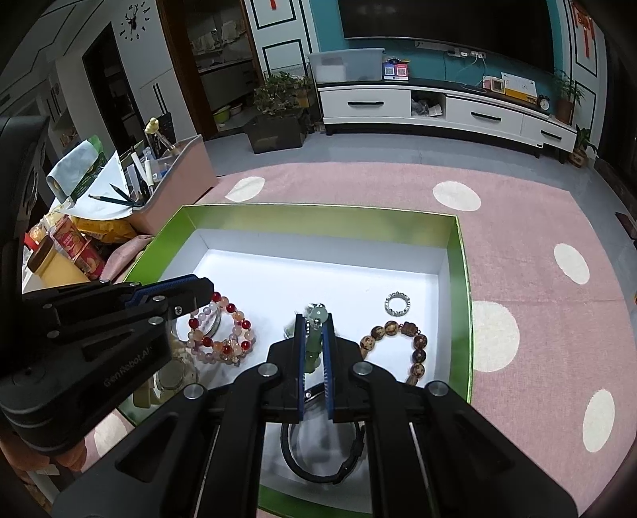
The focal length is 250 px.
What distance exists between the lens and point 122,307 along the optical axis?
107 mm

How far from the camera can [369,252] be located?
21.7 centimetres

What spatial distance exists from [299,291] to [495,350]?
7.48 inches

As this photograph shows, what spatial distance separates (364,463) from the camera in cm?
12.2

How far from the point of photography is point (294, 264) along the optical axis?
0.833 ft

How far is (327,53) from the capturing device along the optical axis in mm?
1143

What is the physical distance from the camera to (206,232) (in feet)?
0.877

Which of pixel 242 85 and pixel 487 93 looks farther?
pixel 242 85

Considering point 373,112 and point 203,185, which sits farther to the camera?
point 373,112

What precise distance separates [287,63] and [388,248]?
1967 mm

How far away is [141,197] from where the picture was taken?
0.328m

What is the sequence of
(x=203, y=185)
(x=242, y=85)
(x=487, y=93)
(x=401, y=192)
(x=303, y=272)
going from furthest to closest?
(x=242, y=85) → (x=487, y=93) → (x=203, y=185) → (x=401, y=192) → (x=303, y=272)

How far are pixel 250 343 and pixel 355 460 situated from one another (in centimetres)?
12.8

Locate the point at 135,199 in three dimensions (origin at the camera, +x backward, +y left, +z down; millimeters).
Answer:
(-329, 307, -102)

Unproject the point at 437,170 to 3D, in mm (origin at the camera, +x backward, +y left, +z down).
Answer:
(-334, -193, -139)

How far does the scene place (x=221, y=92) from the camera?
243.1 centimetres

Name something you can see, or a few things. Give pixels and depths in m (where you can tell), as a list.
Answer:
- brown wooden bead bracelet [402, 347]
- pale green bead bracelet [314, 338]
- small silver ring [396, 304]
- black watch strap [318, 458]: 0.129 m

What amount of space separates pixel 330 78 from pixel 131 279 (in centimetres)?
164.4
